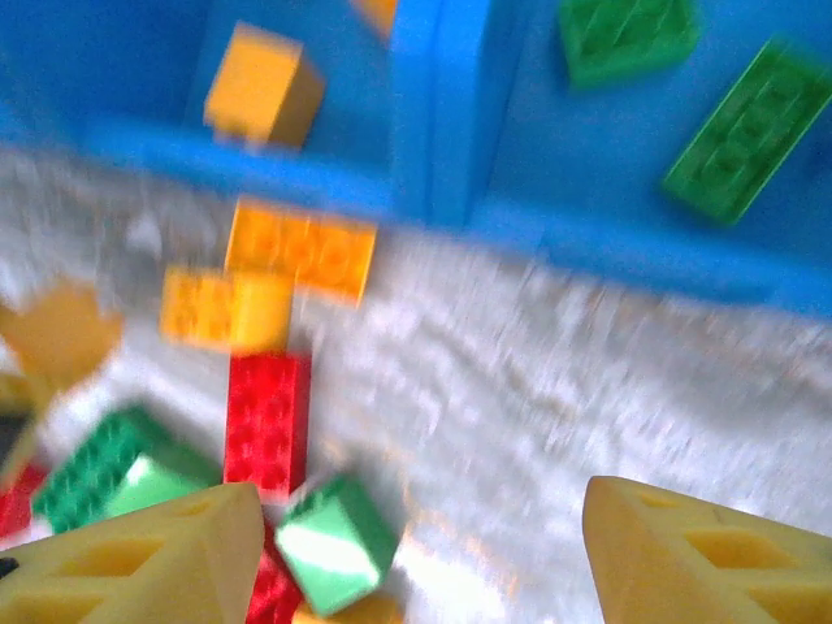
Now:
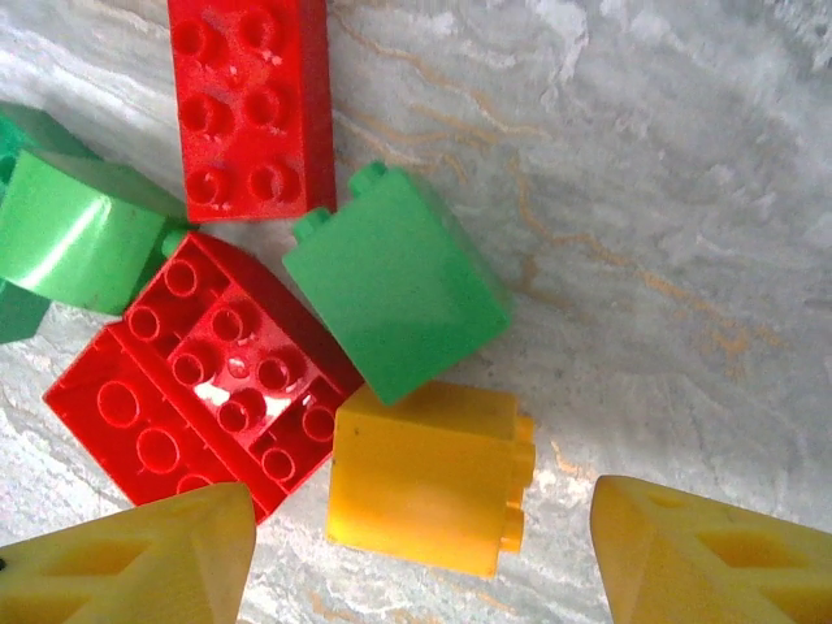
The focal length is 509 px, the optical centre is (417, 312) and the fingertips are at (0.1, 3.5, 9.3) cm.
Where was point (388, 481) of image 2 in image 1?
out of view
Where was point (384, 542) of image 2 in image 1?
out of view
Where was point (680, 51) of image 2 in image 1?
[487, 427]
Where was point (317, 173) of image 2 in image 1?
[296, 472]
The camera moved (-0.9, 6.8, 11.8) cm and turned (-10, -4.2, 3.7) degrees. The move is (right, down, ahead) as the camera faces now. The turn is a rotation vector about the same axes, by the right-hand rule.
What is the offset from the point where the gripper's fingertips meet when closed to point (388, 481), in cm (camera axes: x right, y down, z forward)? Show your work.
Match in image 1: out of view, so can't triangulate
Estimated depth ~ 10.7 cm
Right of the camera = (x - centre x) * depth / focal length = (388 - 417) * 10.7 / 509 = -0.6 cm
Down from the camera = (y - centre y) * depth / focal length = (481 - 312) * 10.7 / 509 = 3.6 cm
Offset = (right, down, depth) - fingertips = (-0.6, 3.6, 10.7) - (0.1, 3.5, 9.3) = (-0.7, 0.1, 1.4) cm
Would closing now pinch that exact spot? maybe
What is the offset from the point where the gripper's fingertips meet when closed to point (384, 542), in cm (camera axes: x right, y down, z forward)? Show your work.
Match in image 1: out of view, so can't triangulate
Estimated depth ~ 10.9 cm
Right of the camera = (x - centre x) * depth / focal length = (384 - 417) * 10.9 / 509 = -0.7 cm
Down from the camera = (y - centre y) * depth / focal length = (542 - 312) * 10.9 / 509 = 4.9 cm
Offset = (right, down, depth) - fingertips = (-0.7, 4.9, 10.9) - (0.1, 3.5, 9.3) = (-0.8, 1.4, 1.6) cm
Would closing now pinch that exact spot? no
